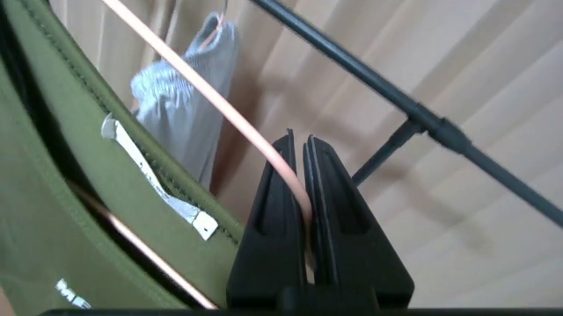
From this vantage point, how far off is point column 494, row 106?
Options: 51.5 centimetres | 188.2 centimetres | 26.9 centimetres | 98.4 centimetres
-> 51.5 centimetres
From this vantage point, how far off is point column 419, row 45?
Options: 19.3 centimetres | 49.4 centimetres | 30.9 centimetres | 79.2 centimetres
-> 49.4 centimetres
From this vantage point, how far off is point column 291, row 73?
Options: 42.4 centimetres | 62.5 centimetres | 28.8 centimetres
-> 62.5 centimetres
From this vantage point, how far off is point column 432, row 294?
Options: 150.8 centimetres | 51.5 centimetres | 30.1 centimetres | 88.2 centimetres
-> 88.2 centimetres
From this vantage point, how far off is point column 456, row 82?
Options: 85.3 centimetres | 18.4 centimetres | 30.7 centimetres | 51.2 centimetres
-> 51.2 centimetres
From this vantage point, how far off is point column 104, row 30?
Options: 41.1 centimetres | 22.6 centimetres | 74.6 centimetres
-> 74.6 centimetres
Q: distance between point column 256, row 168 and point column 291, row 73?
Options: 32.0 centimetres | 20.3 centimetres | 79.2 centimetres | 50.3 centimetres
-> 32.0 centimetres
